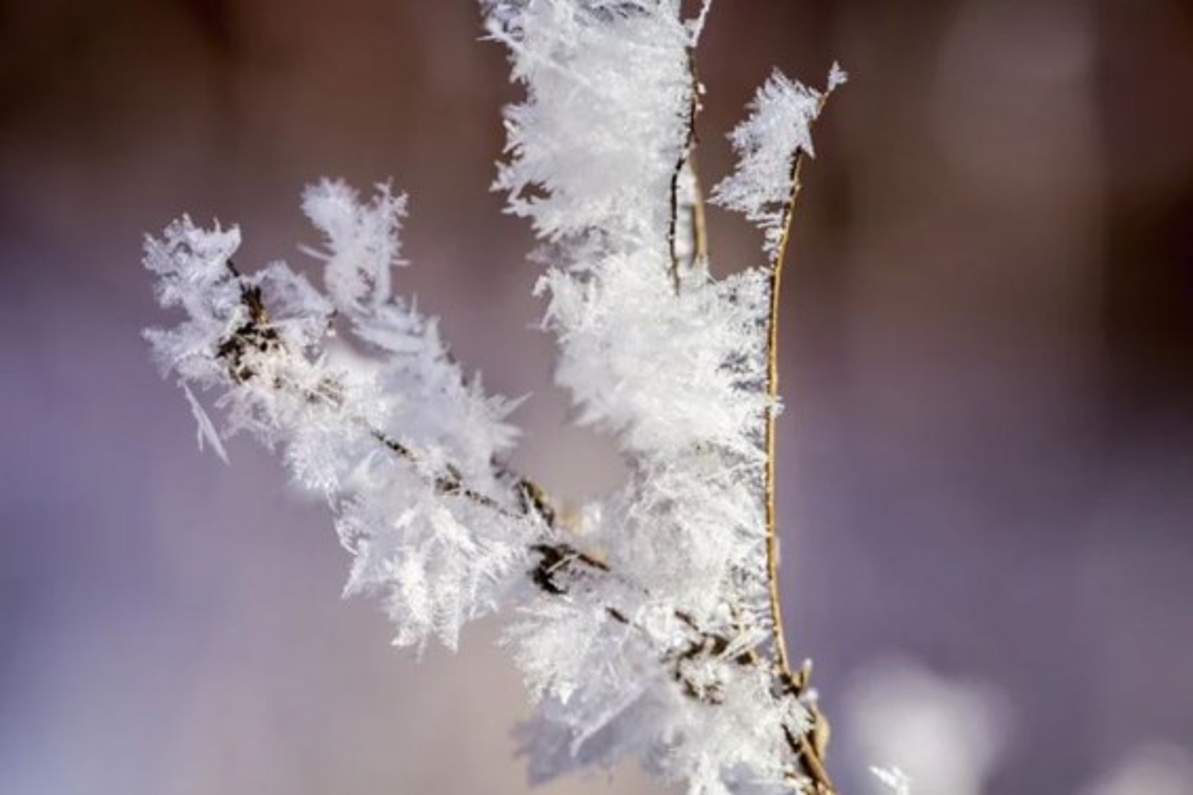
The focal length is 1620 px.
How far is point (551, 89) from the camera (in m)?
0.13
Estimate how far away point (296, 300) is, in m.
0.14
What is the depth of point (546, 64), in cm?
12.8
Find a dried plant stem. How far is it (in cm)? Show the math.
Position in the image: (774, 414)
Edges: (783, 675), (799, 152)
Size in the image = √((799 − 783)² + (675 − 152)²) = 523 px
Actual size ≈ 4.5 cm
Distance from the camera = focal length × actual size / size in the image = 1620 × 4.5 / 523 = 13.9 cm
